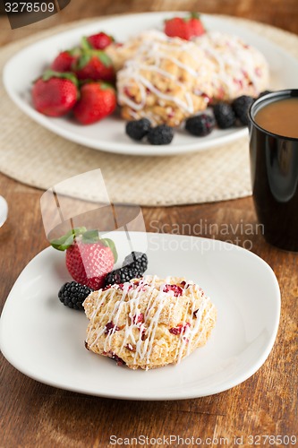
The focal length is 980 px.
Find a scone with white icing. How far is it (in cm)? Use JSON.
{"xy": [149, 321], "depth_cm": 58.7}
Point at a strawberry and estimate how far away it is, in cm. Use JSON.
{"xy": [87, 256], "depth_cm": 64.7}
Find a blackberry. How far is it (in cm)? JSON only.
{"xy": [128, 269], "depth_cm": 64.6}
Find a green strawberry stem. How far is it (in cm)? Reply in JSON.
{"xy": [59, 75], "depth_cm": 84.3}
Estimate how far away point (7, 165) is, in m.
0.810
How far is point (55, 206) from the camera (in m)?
0.742
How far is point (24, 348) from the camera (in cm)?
59.8
